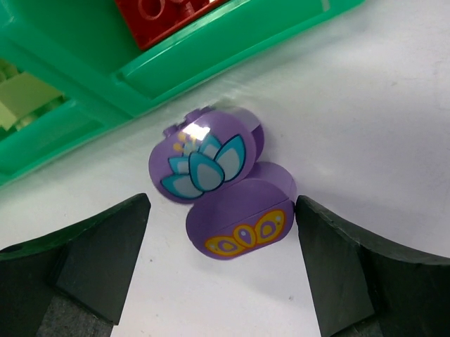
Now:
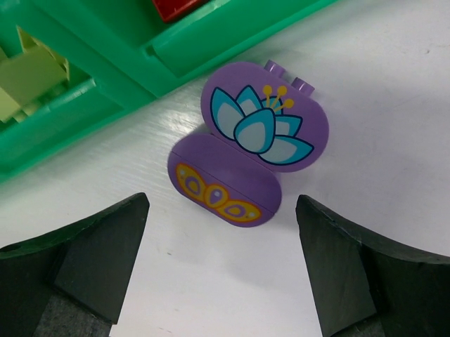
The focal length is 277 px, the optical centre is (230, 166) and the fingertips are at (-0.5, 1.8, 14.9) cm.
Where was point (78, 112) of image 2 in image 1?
[64, 126]
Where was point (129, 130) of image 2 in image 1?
[117, 142]
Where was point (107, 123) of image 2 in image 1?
[91, 137]
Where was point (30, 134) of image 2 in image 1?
[25, 142]
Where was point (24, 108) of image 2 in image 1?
[22, 119]
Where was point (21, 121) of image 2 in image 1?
[19, 130]
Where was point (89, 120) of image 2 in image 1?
[75, 133]
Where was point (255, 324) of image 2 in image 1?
out of view
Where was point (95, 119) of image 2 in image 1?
[80, 133]
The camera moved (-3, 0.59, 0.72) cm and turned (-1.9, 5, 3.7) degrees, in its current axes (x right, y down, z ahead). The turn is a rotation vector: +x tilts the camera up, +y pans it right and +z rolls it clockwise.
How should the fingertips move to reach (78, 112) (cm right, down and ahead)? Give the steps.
Same point in image 1: (64, 126)
Lens distortion: small
With the camera's turn undone = (64, 126) rotated by (1.9, -5, -3.7) degrees = (26, 126)
Disparity in x = 26 - 78 = -52 px
Pixels from centre = 26 - 230 = -204 px
Depth = (focal length * move right - pixels from centre * move ahead) / disparity = (277 * (-3) - (-204) * 0.72) / (-52) = (-831 - (-146.88)) / (-52) = -684.12 / (-52) = 13.2 cm
Right of the camera = (x - centre x) * depth / focal length = (78 - 230) * 13.2 / 277 = -7.2 cm
Down from the camera = (y - centre y) * depth / focal length = (112 - 166) * 13.2 / 277 = -2.6 cm
Offset = (right, down, depth) - fingertips = (-7.2, -2.6, 13.2) - (-0.5, 1.8, 14.9) = (-6.7, -4.4, -1.7) cm
Between the fingers? no
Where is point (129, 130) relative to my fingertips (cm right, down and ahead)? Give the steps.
Same point in image 1: (117, 142)
Lens distortion: small
With the camera's turn undone = (117, 142) rotated by (1.9, -5, -3.7) degrees = (86, 140)
Disparity in x = 86 - 129 = -43 px
Pixels from centre = 86 - 230 = -144 px
Depth = (focal length * move right - pixels from centre * move ahead) / disparity = (277 * (-3) - (-144) * 0.72) / (-43) = (-831 - (-103.68)) / (-43) = -727.32 / (-43) = 16.9 cm
Right of the camera = (x - centre x) * depth / focal length = (129 - 230) * 16.9 / 277 = -6.2 cm
Down from the camera = (y - centre y) * depth / focal length = (130 - 166) * 16.9 / 277 = -2.2 cm
Offset = (right, down, depth) - fingertips = (-6.2, -2.2, 16.9) - (-0.5, 1.8, 14.9) = (-5.7, -4.0, 2.0) cm
Between the fingers? no
